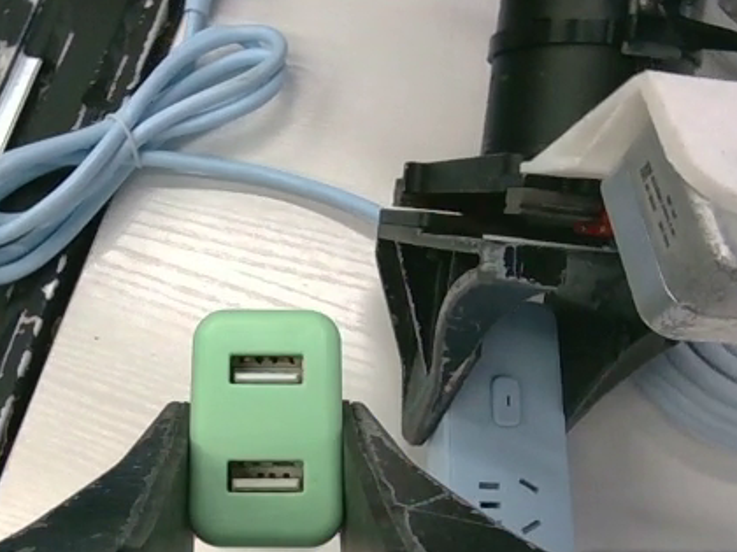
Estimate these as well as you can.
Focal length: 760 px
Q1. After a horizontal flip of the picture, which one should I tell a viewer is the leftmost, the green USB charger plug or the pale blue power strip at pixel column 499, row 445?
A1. the pale blue power strip

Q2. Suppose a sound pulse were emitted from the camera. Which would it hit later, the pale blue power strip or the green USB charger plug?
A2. the pale blue power strip

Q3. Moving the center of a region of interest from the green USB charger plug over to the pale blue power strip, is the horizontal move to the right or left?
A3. right

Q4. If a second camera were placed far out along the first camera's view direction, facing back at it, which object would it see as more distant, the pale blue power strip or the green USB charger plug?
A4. the green USB charger plug

